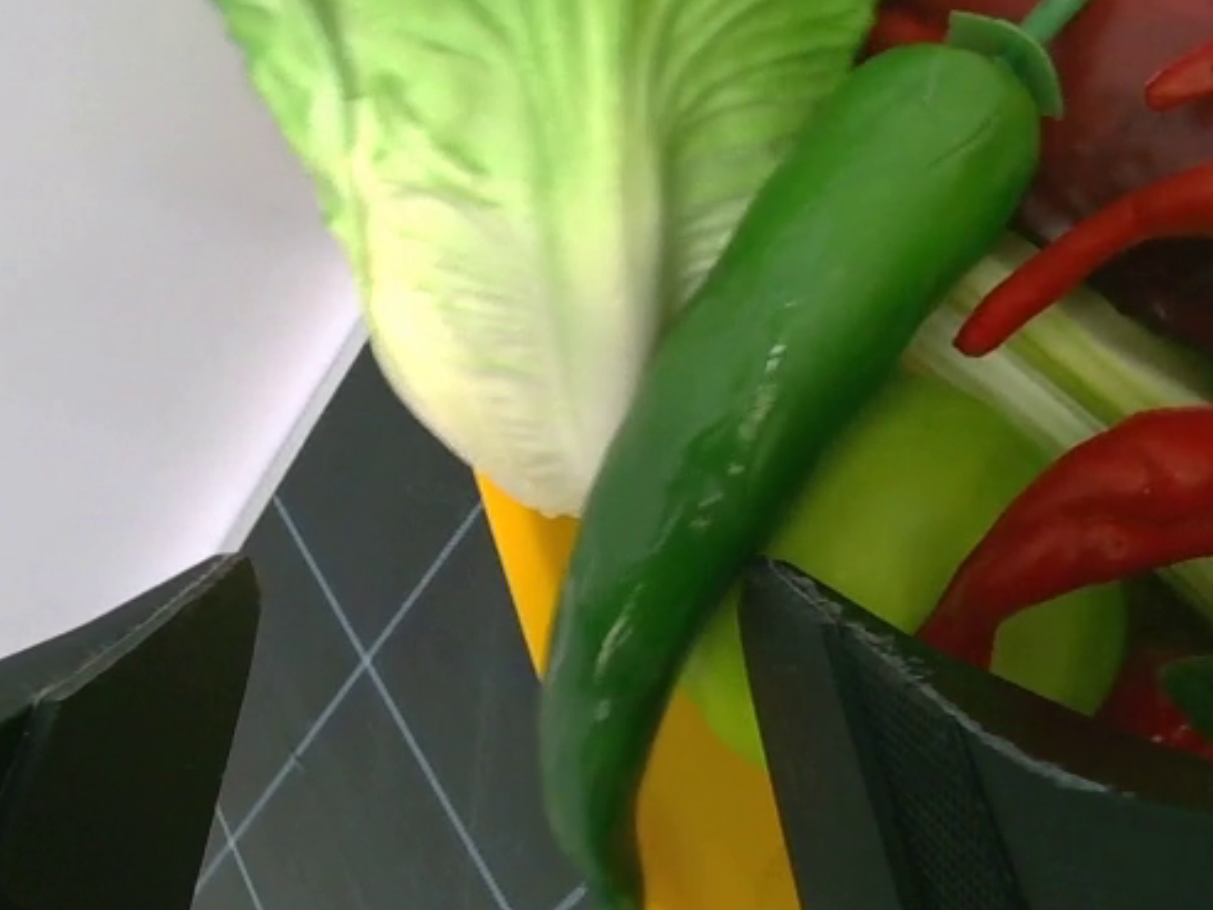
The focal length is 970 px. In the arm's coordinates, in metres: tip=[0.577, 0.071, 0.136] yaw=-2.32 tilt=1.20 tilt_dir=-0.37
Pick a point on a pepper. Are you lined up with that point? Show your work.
Pepper: at (785, 378)
Going straight down, the gripper lands at: (831, 612)
Gap right in the picture ≈ 0.046 m (as if seen from straight overhead; perspective puts the point's pixel left of the landing spot)
Gap up in the picture ≈ 0.027 m
Picture right, in the arm's axes = (cos(yaw), sin(yaw)) = (cos(-2.32), sin(-2.32)) = (-0.681, -0.732)
Picture up, in the arm's axes = (-sin(yaw), cos(yaw)) = (0.732, -0.681)
Move = gap right × picture right + gap up × picture up = 0.046 × (-0.681, -0.732) + 0.027 × (0.732, -0.681) = (-0.012, -0.052) m
Target = tip + move = (0.577, 0.071) + (-0.012, -0.052) = (0.565, 0.019) m
Distance to move = √((-0.012)² + (-0.052)²) = 0.053 m
Lined up (within 0.02 m)? 0.053 ≥ 0.02, so no
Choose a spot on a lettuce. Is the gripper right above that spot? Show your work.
Lettuce: at (536, 156)
Going straight down, the gripper lands at: (831, 612)
Gap right in the picture ≈ 0.016 m (as if seen from straight overhead; perspective puts the point's pixel left of the landing spot)
Gap up in the picture ≈ 0.062 m
Picture right, in the arm's axes = (cos(yaw), sin(yaw)) = (cos(-2.32), sin(-2.32)) = (-0.681, -0.732)
Picture up, in the arm's axes = (-sin(yaw), cos(yaw)) = (0.732, -0.681)
Move = gap right × picture right + gap up × picture up = 0.016 × (-0.681, -0.732) + 0.062 × (0.732, -0.681) = (0.034, -0.054) m
Target = tip + move = (0.577, 0.071) + (0.034, -0.054) = (0.611, 0.017) m
Distance to move = √(0.034² + (-0.054)²) = 0.064 m
Lined up (within 0.02 m)? 0.064 ≥ 0.02, so no
